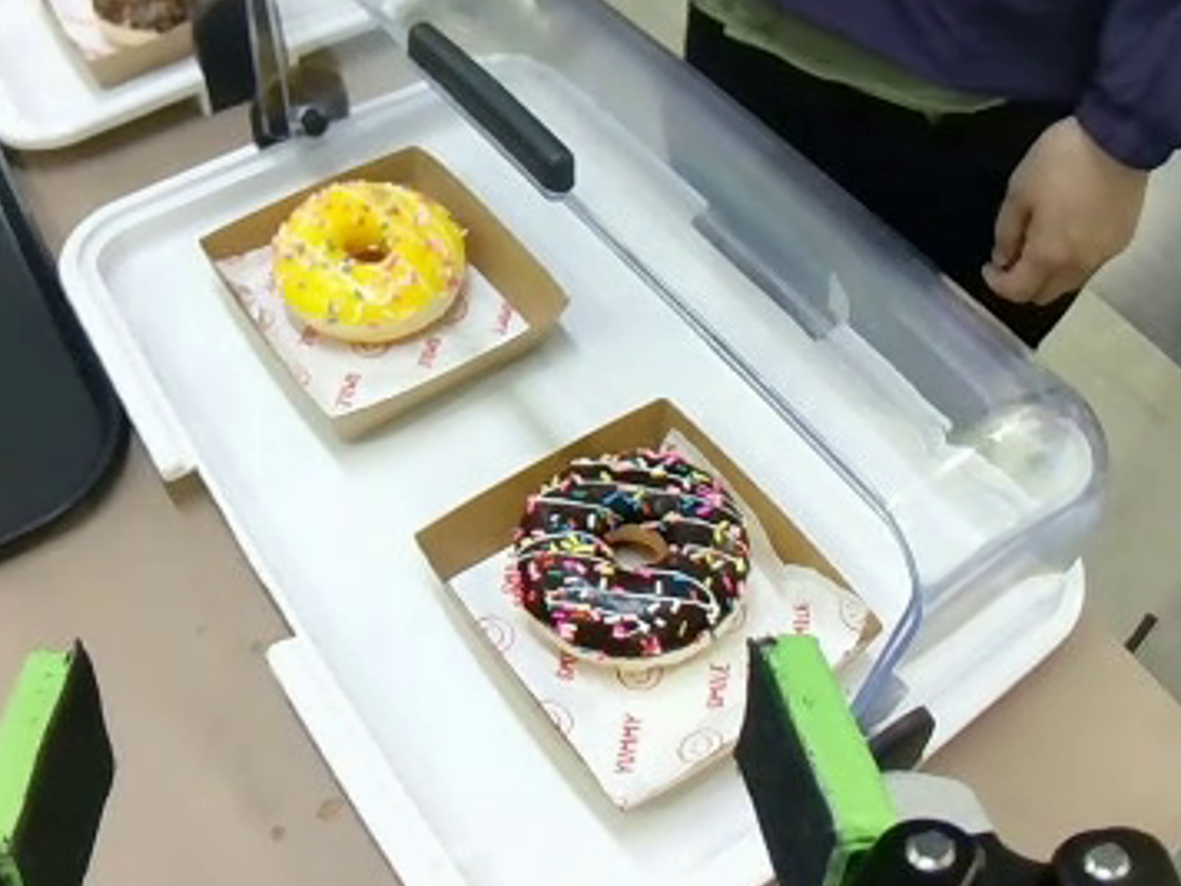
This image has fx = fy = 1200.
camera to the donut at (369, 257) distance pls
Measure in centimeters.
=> approx. 59.0 centimetres
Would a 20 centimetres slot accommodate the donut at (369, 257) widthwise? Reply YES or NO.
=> YES
